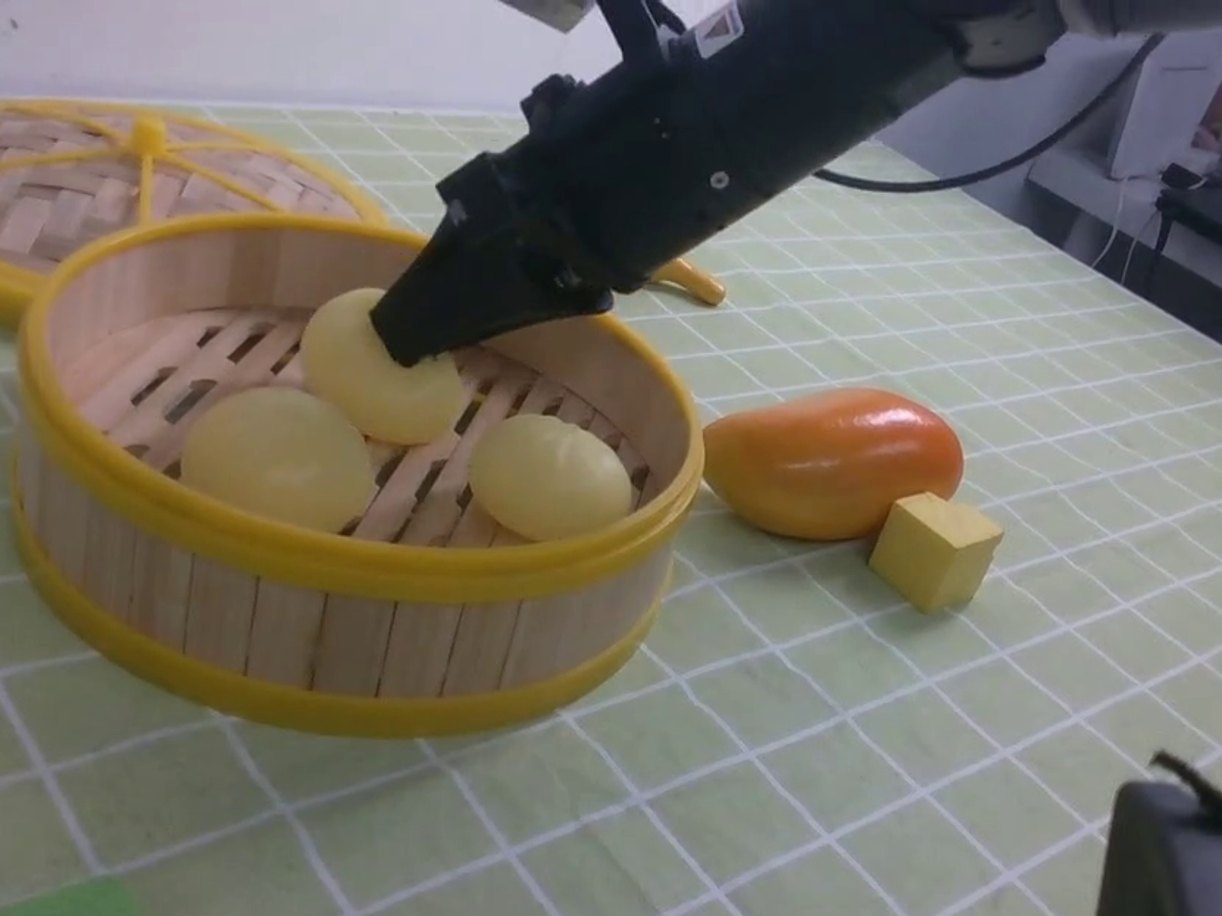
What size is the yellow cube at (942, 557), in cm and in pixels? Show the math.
Actual size ≈ 4.7 cm
Edge pixels: (881, 530), (985, 576)
Size in the image = √((985 - 881)² + (576 - 530)²) = 114 px
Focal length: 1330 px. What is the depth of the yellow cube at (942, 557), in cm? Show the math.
Distance from the camera = focal length × actual size / size in the image = 1330 × 4.7 / 114 = 54.8 cm
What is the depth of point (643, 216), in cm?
40.7
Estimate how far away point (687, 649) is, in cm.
47.5
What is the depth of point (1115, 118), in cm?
140.7
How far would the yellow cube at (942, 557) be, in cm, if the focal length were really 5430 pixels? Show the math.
Distance from the camera = focal length × actual size / size in the image = 5430 × 4.7 / 114 = 223.9 cm
